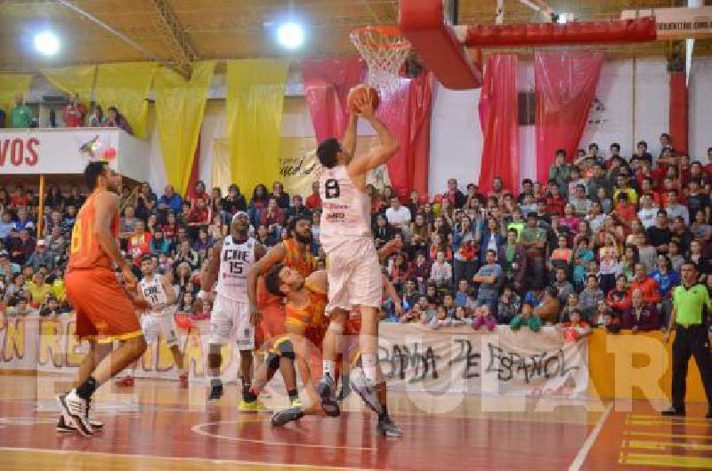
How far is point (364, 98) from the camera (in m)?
7.641
